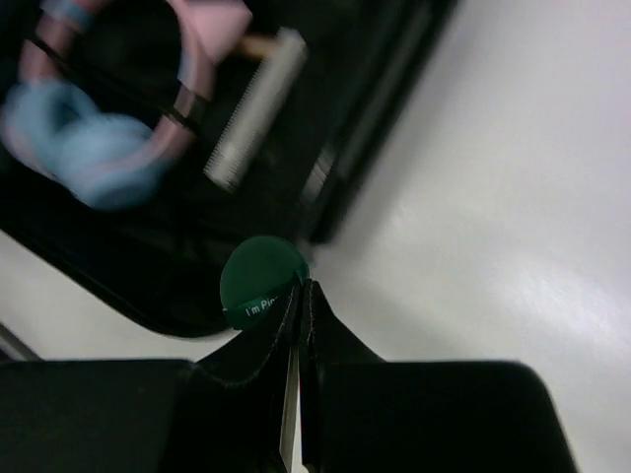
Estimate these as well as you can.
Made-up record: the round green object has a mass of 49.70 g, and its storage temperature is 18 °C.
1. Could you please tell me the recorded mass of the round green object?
49.70 g
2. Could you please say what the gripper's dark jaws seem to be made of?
Possibly plastic or rubber
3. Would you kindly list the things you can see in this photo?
I can see a dark gripper, a round green object with white lettering, a black tray or box, a blurry pink and light blue ring-shaped item, and a silvery-white bar-shaped item on a pale surface.
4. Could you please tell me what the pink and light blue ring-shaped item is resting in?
It is resting in a black tray or box.
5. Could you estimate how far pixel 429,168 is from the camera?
30.3 cm
